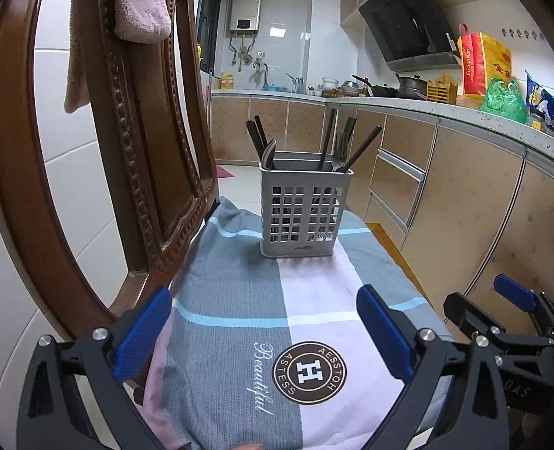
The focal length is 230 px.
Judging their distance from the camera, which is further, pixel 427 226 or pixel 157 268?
pixel 427 226

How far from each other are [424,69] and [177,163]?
184.4 cm

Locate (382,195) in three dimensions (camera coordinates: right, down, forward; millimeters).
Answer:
(528, -147, 1046)

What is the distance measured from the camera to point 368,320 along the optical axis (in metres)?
0.096

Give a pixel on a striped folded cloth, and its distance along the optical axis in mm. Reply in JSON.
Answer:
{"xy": [235, 280], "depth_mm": 333}

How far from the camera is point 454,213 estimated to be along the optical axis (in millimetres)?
574

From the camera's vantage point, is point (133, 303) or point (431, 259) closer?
point (133, 303)

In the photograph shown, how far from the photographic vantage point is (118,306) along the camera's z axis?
154 millimetres

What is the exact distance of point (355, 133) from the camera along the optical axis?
137.6 cm

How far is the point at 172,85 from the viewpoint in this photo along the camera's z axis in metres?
0.245

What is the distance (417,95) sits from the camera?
0.888 metres

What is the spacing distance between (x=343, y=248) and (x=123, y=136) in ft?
1.275

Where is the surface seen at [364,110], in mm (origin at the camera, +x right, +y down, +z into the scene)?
(557, -705, 1211)

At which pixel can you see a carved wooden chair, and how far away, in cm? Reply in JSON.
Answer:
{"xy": [136, 140], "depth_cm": 18.1}

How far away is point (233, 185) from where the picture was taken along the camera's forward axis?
1793 mm

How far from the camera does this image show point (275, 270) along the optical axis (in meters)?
0.360

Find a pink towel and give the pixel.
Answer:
(139,14)

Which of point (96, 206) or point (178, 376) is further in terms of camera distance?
point (96, 206)

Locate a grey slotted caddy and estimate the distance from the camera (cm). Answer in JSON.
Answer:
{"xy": [304, 210], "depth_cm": 35.3}

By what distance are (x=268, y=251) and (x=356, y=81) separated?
2368mm

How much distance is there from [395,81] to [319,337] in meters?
2.155
